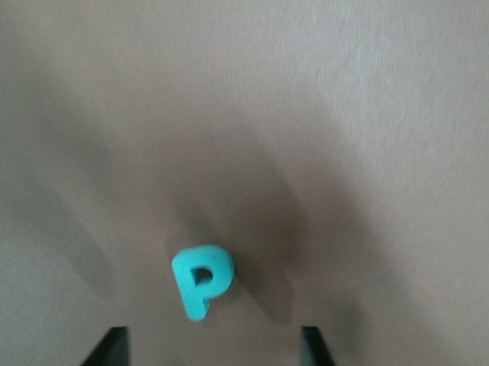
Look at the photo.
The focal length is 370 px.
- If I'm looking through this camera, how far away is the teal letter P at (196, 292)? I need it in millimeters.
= 161
